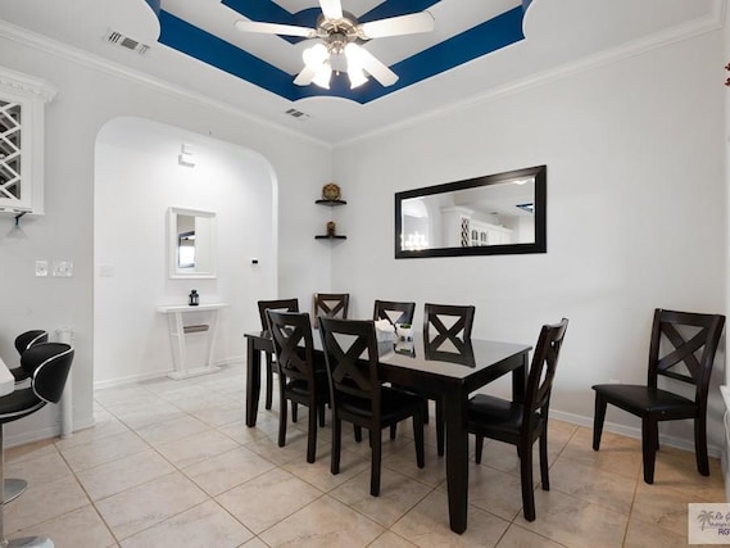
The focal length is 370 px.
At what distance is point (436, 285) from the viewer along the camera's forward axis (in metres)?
3.81

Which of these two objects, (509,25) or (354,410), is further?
(509,25)

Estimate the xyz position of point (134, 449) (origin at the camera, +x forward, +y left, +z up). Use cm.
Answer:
(256, 156, -119)

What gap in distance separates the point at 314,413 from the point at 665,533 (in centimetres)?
183

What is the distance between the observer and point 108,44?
2776 millimetres

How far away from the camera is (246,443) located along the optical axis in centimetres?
266

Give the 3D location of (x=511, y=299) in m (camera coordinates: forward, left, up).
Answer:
(3.29, -1.31, -0.23)

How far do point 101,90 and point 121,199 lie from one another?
1504mm

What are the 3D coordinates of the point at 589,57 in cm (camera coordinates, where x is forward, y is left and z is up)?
(283, -174, 167)

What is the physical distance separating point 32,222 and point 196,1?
195cm

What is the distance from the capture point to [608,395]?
7.74 feet

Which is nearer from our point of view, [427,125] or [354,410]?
[354,410]

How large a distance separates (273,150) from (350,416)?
3206 millimetres

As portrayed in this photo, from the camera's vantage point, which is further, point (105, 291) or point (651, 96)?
point (105, 291)

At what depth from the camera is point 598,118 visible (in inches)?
112

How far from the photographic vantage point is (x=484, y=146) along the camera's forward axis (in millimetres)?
3474

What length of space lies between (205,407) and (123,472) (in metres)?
1.12

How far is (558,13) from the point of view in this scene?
7.71ft

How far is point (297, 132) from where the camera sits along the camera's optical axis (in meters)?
4.45

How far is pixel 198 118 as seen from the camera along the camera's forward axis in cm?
361

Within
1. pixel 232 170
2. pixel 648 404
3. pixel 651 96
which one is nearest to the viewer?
pixel 648 404

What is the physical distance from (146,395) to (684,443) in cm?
450

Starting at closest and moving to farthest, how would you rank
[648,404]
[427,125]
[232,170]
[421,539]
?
[421,539], [648,404], [427,125], [232,170]
